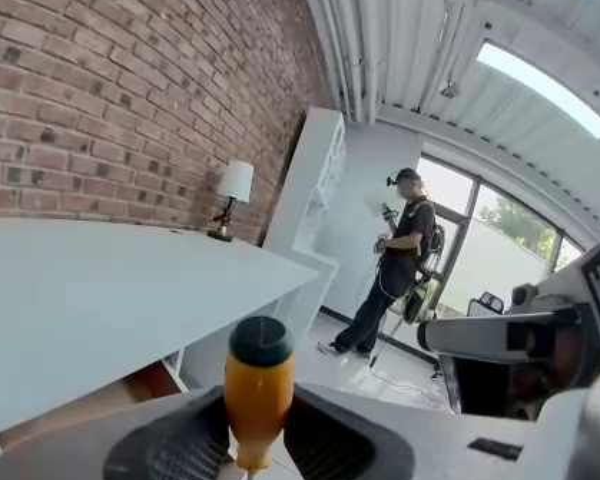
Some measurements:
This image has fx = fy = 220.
point (202, 228) depth estimate	110.7 cm.
the screwdriver at pixel (259, 397)–point (202, 228) distance	116.5 cm.
closest to lens, point (305, 357) or the screwdriver at pixel (259, 397)	The screwdriver at pixel (259, 397).
